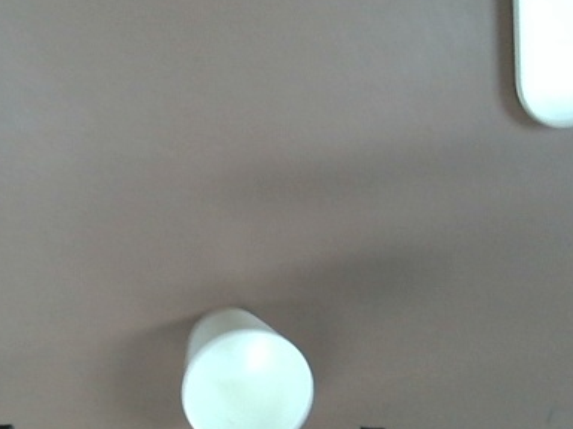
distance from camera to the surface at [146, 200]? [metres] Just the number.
0.389
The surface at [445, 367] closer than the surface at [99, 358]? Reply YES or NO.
NO
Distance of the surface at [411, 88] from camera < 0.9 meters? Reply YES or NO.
YES
